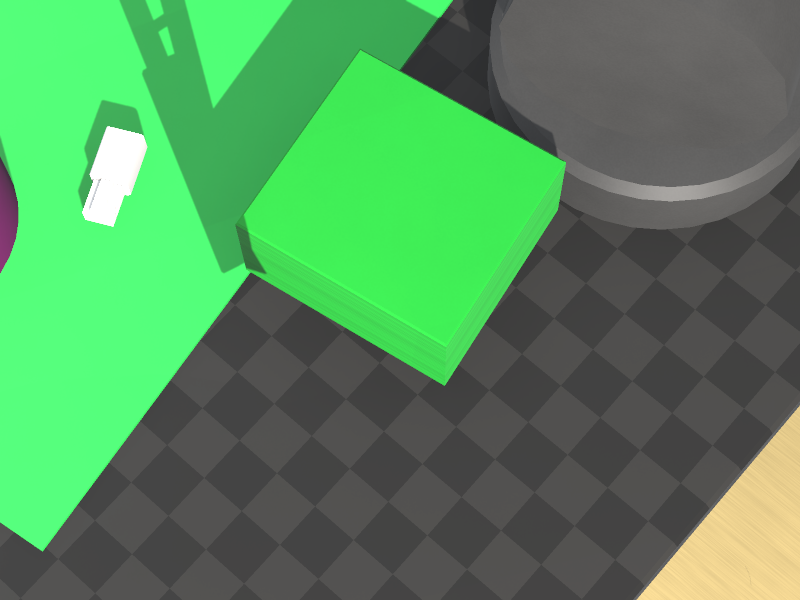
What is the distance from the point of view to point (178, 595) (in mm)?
656

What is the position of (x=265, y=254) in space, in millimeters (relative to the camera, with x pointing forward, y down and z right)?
(667, -17, -49)

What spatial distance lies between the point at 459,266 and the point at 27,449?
175 mm

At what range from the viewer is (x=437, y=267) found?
64.9 centimetres

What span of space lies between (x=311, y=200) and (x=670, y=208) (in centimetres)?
13.6

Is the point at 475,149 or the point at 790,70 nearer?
the point at 790,70

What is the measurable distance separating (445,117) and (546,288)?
0.08 m

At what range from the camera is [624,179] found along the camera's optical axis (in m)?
0.67

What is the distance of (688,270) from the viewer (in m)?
0.70

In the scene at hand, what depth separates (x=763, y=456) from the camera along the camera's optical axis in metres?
1.36

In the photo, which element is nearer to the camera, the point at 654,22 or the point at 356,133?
the point at 654,22

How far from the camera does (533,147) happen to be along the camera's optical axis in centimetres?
66.5

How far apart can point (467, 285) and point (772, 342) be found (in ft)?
0.41

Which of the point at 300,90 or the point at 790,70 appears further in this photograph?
the point at 300,90

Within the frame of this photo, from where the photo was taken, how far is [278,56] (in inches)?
28.78

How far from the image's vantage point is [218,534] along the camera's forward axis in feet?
2.18

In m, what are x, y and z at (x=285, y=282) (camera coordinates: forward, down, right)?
(0.683, -0.007, -0.043)

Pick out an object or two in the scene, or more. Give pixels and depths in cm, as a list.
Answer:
- box [401, 215]: 65.6 cm
